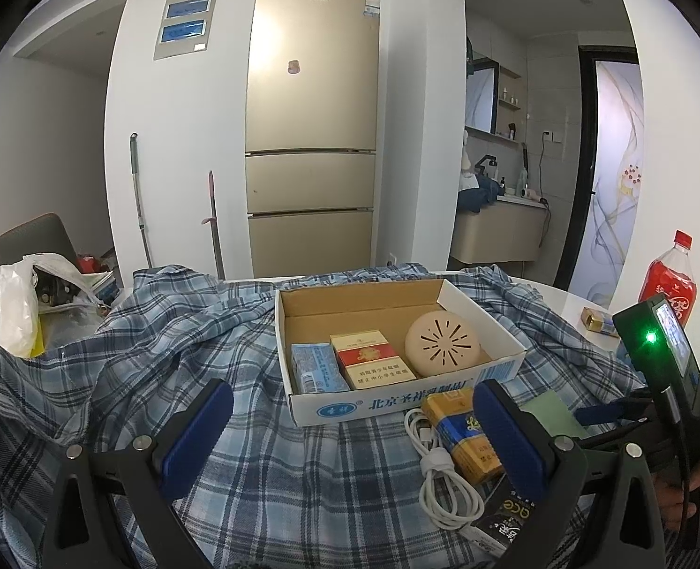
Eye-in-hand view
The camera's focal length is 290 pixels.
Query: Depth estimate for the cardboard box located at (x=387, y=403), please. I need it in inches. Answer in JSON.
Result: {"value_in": 9}
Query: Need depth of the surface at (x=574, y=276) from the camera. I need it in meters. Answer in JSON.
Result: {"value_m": 1.60}
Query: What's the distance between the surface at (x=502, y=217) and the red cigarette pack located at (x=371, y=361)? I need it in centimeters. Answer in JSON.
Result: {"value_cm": 153}
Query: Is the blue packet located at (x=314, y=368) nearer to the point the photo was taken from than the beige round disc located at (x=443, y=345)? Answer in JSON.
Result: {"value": true}
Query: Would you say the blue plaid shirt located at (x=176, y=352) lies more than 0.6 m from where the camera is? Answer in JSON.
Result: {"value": false}
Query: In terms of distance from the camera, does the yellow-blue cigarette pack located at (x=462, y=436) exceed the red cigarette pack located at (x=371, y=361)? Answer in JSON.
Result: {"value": false}
